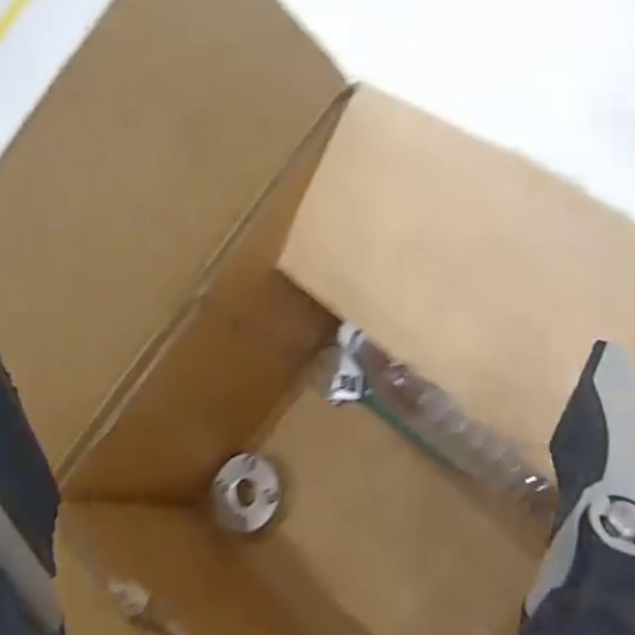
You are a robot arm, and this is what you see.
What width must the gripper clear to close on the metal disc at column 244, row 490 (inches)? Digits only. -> 2.2
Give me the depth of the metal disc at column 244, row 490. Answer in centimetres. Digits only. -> 46.8
